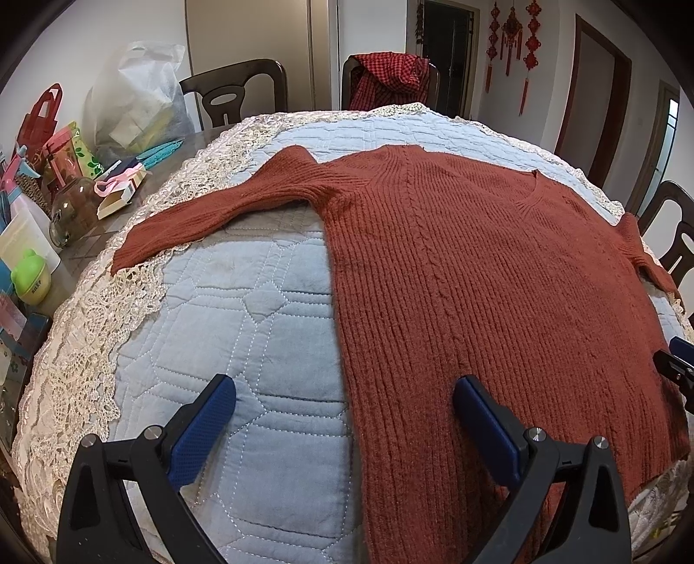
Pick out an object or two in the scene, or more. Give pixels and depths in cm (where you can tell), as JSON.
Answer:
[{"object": "glass jar", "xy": [74, 208]}, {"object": "bare blue quilted cover", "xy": [243, 312], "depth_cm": 14.4}, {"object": "red checked garment", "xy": [391, 80], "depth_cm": 73.7}, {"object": "white plastic bag", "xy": [135, 95]}, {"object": "rust-red knit sweater", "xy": [456, 282], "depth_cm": 14.9}, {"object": "small green bottle", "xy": [31, 277]}]

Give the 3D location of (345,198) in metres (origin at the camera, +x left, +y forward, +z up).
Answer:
(-0.002, 0.189, 0.074)

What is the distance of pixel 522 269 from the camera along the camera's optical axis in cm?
15.6

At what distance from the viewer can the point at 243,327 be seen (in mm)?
138

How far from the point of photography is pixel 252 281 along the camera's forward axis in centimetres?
15.9

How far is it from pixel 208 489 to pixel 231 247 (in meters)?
0.156

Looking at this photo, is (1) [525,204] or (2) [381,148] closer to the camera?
(1) [525,204]

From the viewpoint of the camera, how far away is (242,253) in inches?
6.93

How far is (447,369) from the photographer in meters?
0.115

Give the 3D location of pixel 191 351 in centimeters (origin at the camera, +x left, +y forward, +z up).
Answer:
(8.2, 12.6, -2.9)

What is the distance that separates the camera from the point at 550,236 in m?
0.187

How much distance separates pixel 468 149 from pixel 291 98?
883 millimetres

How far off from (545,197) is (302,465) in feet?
1.176

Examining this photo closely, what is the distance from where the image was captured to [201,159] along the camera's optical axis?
1.119 ft

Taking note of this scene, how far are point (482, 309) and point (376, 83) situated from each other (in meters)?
1.056

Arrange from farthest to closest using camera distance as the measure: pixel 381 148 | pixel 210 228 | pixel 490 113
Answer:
pixel 490 113 > pixel 381 148 > pixel 210 228

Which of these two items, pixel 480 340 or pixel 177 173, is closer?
pixel 480 340

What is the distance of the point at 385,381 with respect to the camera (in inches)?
4.46
